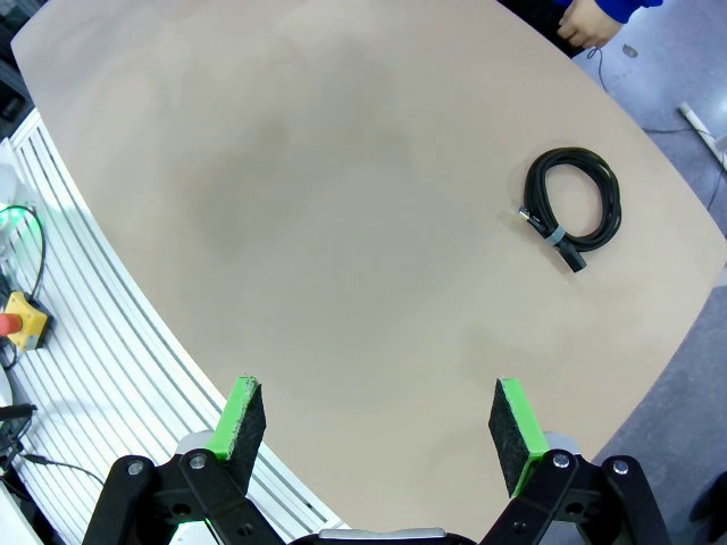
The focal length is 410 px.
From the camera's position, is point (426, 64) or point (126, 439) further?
point (126, 439)

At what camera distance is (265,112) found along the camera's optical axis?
1.466 ft

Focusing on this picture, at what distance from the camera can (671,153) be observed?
1.350 meters

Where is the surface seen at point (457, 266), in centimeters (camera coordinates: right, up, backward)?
(9.5, 1.7, -41.8)

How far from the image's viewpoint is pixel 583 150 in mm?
409

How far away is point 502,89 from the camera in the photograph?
1.451 ft

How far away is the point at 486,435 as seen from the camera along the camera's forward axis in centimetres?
39.6

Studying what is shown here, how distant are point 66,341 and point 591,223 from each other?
2.654 ft

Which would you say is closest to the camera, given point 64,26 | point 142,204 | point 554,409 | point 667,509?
point 554,409

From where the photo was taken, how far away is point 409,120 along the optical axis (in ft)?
1.443

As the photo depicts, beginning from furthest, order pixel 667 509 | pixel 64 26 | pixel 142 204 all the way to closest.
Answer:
pixel 667 509 > pixel 64 26 > pixel 142 204

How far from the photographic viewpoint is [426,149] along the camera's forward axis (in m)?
0.435

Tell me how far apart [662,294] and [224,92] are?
59.5 centimetres

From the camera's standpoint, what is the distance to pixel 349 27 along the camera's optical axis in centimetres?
45.9

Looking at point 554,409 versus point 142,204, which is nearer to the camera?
point 554,409

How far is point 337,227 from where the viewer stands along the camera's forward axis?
1.400ft

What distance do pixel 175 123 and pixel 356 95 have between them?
22.8 centimetres

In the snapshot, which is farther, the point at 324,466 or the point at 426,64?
the point at 426,64

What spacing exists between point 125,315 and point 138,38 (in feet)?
1.427

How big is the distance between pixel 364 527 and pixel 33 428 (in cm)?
65.7

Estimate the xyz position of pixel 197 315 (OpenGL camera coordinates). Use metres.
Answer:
(-0.183, -0.035, -0.420)

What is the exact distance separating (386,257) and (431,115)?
17.5cm

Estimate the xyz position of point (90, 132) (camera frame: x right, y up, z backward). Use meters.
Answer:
(-0.386, 0.212, -0.457)
